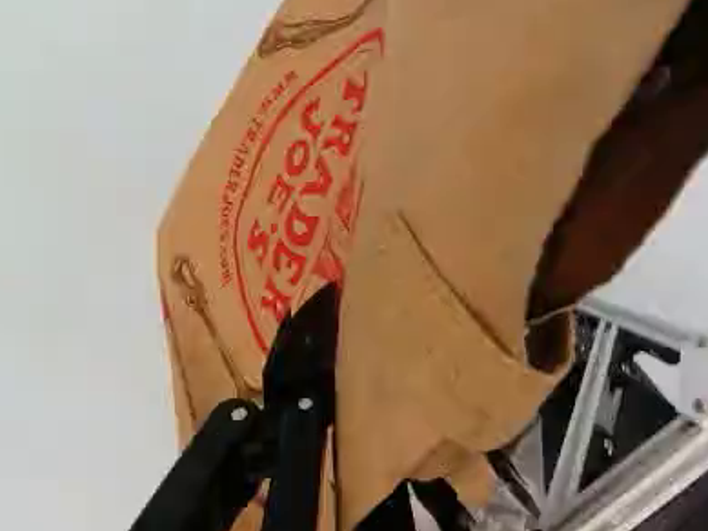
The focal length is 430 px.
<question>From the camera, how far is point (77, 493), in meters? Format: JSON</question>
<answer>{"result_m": 0.869}</answer>
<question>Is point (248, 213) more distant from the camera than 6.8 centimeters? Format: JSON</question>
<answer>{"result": true}</answer>
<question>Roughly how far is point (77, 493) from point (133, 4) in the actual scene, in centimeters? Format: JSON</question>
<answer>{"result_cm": 97.4}</answer>
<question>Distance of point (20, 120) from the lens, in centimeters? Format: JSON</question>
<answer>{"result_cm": 81.8}</answer>
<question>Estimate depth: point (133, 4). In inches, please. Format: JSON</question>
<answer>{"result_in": 31.4}</answer>
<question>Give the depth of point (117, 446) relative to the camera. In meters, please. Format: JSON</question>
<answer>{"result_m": 0.860}</answer>
